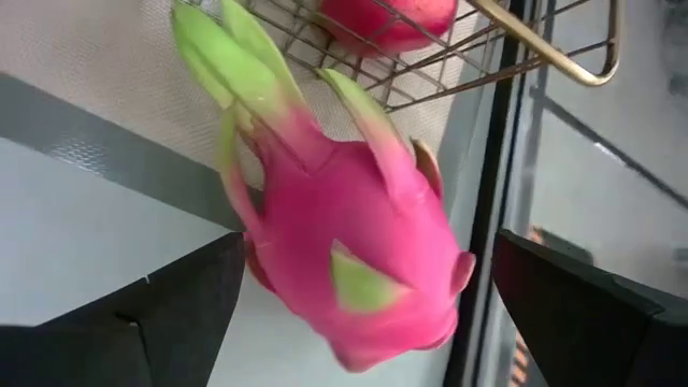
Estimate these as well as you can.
(1) What's the camera's distance to point (x=519, y=312) in centimeters? No need to be exact.
Solution: ~9 cm
(2) Guess how far point (x=369, y=53) is from the lens. Report lengths in centimeters. No need to be exact.
Solution: ~19 cm
(3) Can you tell how far point (x=57, y=108) is from the camera in centimeters? No need to be exact.
Solution: ~16 cm
(4) Where along the depth axis is point (x=400, y=111), counting from the camera in centimeters? No need to be exact.
Solution: ~25 cm
(5) Need depth of point (x=444, y=171) from the camera. Report lengths in centimeters. No need to be exact.
Solution: ~26 cm
(6) Find the depth of point (x=346, y=133). Report lengths in centimeters. No need to be exact.
Solution: ~22 cm
(7) Say the depth of point (x=505, y=58). Report lengths in centimeters. No need to be exact.
Solution: ~29 cm
(8) Measure how far point (x=57, y=108) and point (x=346, y=133) are from each other. Report lengths in centimeters. No need to be exact.
Solution: ~15 cm
